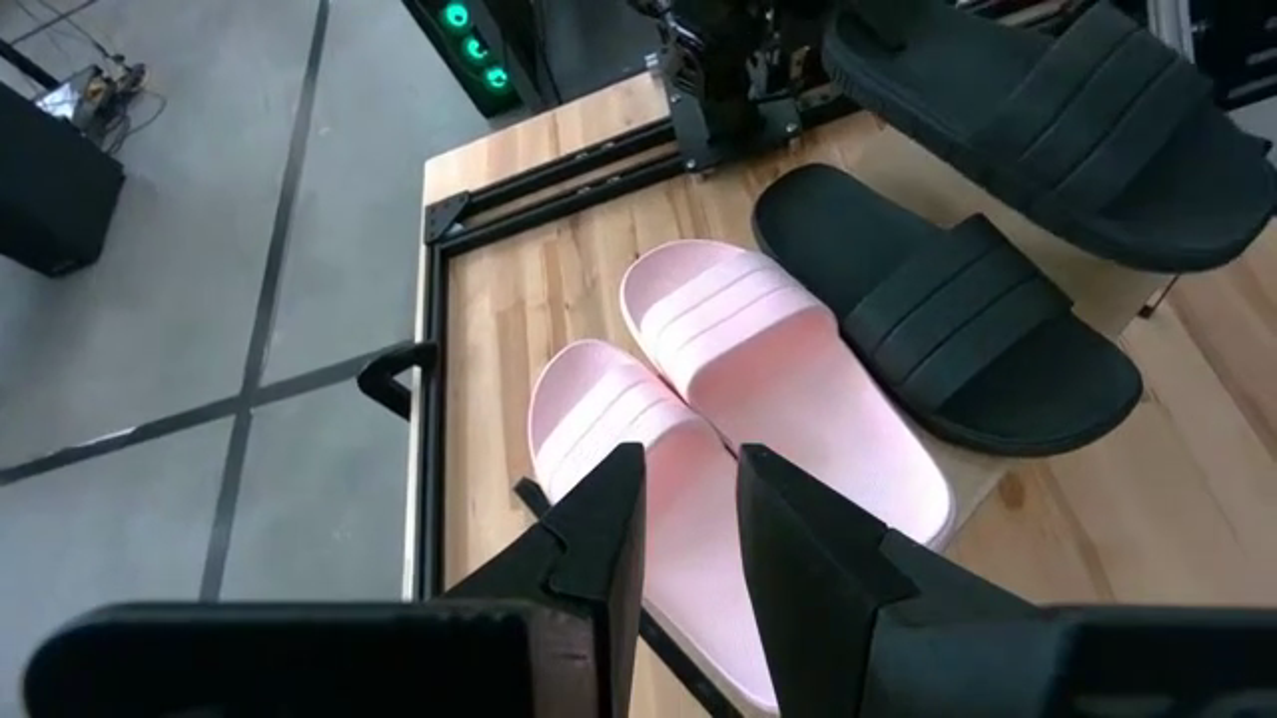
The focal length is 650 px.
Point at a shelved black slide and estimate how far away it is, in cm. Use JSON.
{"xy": [1004, 375], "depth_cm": 32.6}
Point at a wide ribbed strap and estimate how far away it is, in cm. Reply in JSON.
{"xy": [743, 298], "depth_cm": 36.5}
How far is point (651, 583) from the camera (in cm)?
34.9
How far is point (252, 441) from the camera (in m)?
1.98
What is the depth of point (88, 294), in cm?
270.1
